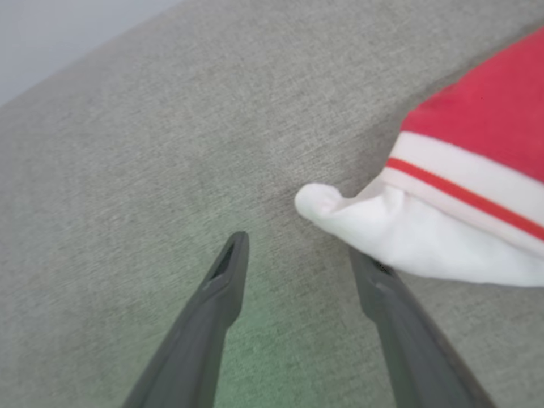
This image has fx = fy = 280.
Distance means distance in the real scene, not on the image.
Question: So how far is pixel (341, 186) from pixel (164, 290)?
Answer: About 4.0 inches.

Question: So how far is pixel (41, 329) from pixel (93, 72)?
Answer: About 7.0 inches.

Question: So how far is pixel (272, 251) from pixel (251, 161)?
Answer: About 2.0 inches.

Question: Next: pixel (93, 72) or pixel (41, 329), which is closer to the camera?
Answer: Pixel (41, 329).

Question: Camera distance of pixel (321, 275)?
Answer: About 4.9 inches.

